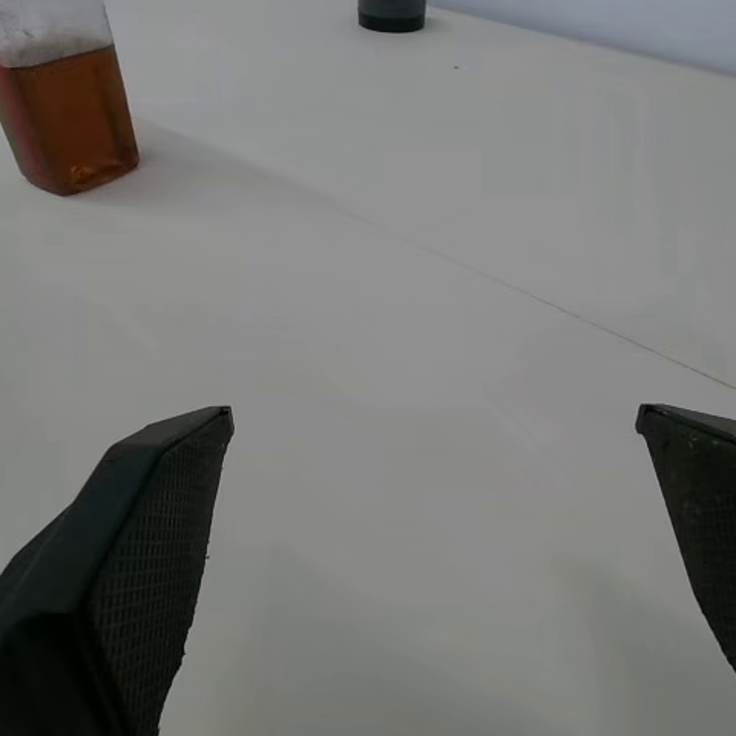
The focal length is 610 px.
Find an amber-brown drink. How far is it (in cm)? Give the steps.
Location: (65, 115)
Endpoints: (47, 63), (76, 191)
Apparent size = √((76 − 47)² + (191 − 63)²) = 131 px
Physical size ≈ 6.1 cm
Distance = focal length × physical size / apparent size = 610 × 6.1 / 131 = 28.4 cm
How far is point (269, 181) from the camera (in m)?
0.325
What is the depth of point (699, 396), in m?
0.205
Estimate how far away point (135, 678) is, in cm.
6.4
